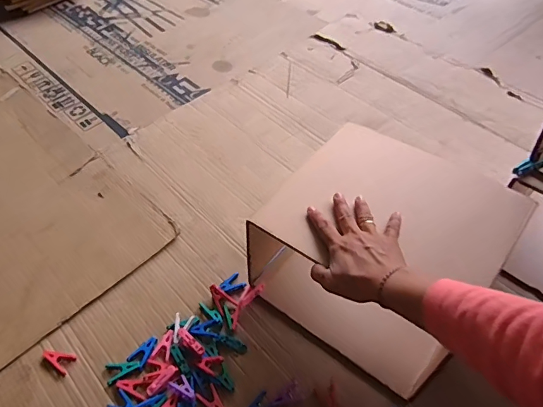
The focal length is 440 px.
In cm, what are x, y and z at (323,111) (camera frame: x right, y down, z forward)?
(12.0, -21.3, 104.0)

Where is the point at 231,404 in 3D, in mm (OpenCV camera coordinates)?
(-59, 290, 619)

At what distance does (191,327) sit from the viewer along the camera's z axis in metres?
0.68

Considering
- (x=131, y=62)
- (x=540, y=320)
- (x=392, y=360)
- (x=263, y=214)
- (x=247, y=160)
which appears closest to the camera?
(x=540, y=320)

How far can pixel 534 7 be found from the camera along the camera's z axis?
125.6 centimetres

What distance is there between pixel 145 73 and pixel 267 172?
1.557 feet

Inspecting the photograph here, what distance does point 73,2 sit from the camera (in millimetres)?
1363

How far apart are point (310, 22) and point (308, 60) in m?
0.18

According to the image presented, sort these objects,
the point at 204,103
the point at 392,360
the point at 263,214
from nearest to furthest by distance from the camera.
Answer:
the point at 263,214 < the point at 392,360 < the point at 204,103

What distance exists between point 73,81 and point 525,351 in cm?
112.5

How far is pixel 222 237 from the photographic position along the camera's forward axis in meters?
0.81

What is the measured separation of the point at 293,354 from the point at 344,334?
9.2 cm

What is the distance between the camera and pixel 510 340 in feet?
1.22

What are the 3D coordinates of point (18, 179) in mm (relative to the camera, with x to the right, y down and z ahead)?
(-539, -50, 895)

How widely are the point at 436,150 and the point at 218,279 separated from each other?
21.99 inches

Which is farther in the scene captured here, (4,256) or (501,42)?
(501,42)

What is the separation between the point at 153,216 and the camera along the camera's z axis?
83.5cm

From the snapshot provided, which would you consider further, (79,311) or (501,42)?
(501,42)

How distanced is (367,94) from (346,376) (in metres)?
0.68

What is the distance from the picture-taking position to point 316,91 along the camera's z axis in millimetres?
1082

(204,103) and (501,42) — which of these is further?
(501,42)

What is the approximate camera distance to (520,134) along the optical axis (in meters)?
0.98

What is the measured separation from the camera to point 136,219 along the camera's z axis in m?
0.83
